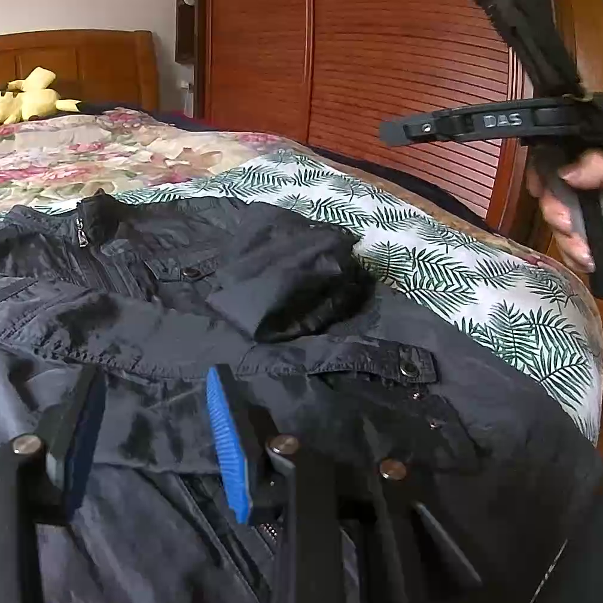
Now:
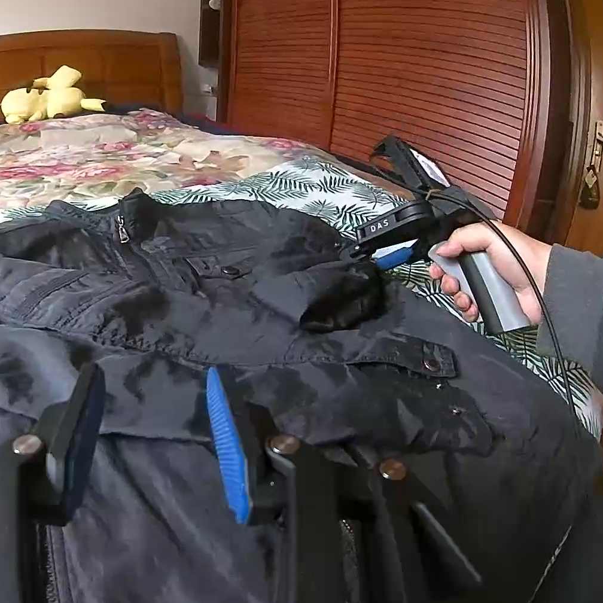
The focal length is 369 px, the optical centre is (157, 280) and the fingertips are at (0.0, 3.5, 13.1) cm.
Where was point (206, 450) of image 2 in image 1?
[139, 476]
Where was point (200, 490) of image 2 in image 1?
[128, 520]
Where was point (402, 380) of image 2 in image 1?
[373, 391]
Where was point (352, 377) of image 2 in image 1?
[312, 391]
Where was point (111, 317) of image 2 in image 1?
[54, 328]
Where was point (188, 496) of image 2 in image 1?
[115, 526]
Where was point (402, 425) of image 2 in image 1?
[369, 446]
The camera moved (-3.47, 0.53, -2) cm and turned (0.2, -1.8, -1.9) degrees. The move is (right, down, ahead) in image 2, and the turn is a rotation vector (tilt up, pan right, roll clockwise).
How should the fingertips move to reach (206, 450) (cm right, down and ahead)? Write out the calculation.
Match in image 1: (139, 476)
Lens distortion: too large to triangulate
Estimated depth ≈ 19.5 cm
Right of the camera ≈ 2.8 cm
Down from the camera ≈ 9.8 cm
From the fingertips = (right, down, depth) − fingertips = (2.8, 9.8, 19.5) − (0.0, 3.5, 13.1) = (2.8, 6.3, 6.4) cm
Between the fingers? no
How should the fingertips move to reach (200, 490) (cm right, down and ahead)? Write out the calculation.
Match in image 1: (128, 520)
Lens distortion: too large to triangulate
Estimated depth ≈ 16.7 cm
Right of the camera ≈ 2.2 cm
Down from the camera ≈ 10.8 cm
From the fingertips = (right, down, depth) − fingertips = (2.2, 10.8, 16.7) − (0.0, 3.5, 13.1) = (2.2, 7.3, 3.6) cm
Between the fingers? no
